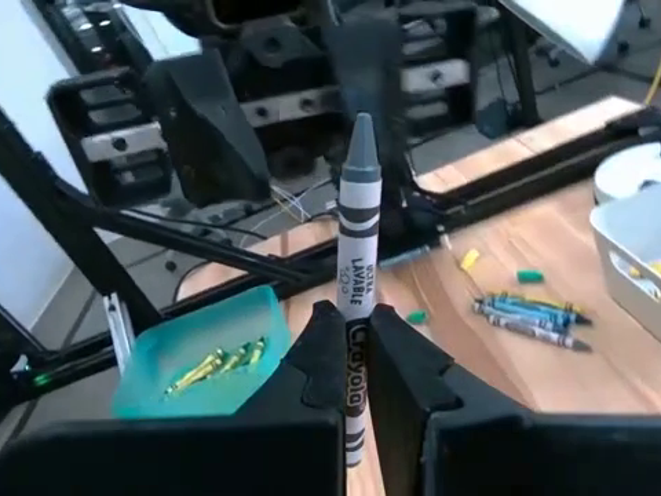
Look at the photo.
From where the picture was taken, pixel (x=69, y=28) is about 3.07 metres away.
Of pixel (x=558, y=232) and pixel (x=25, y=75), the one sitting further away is pixel (x=25, y=75).
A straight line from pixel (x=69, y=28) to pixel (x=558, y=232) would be 3.65 metres long.
